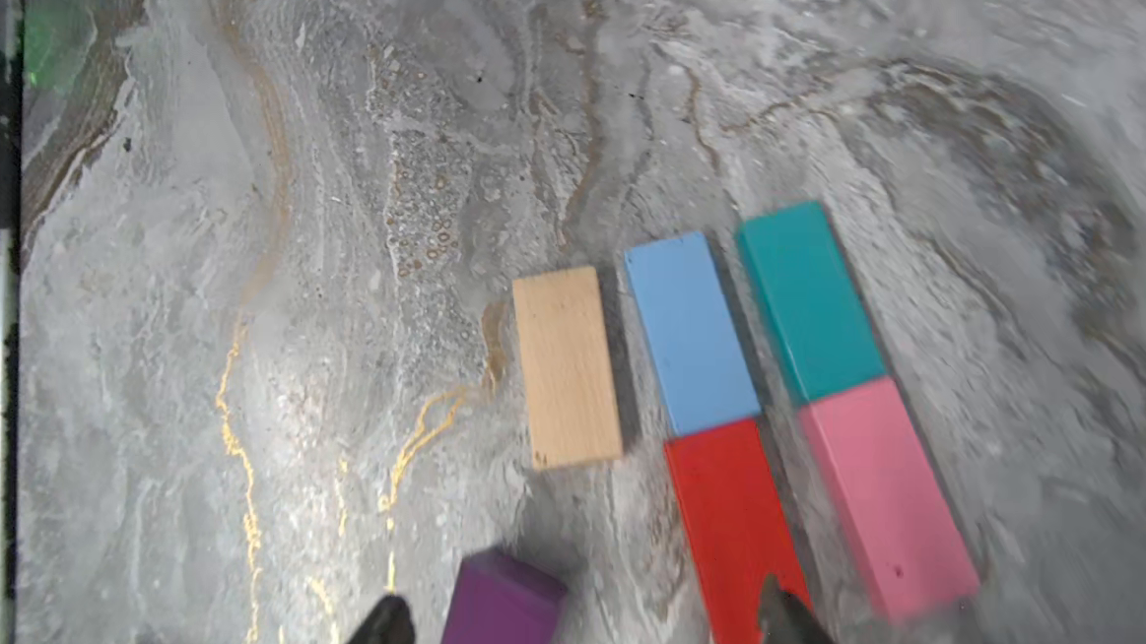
depth of the plain wood block at (557,301) (centimeters) = 22.1
object width the plain wood block at (557,301) (centimeters) = 2.9
distance the plain wood block at (557,301) to the light-blue block at (708,391) (centimeters) = 5.6
the light-blue block at (708,391) width across (centimeters) = 2.8
the teal block at (813,313) grip opening (centimeters) = 3.2
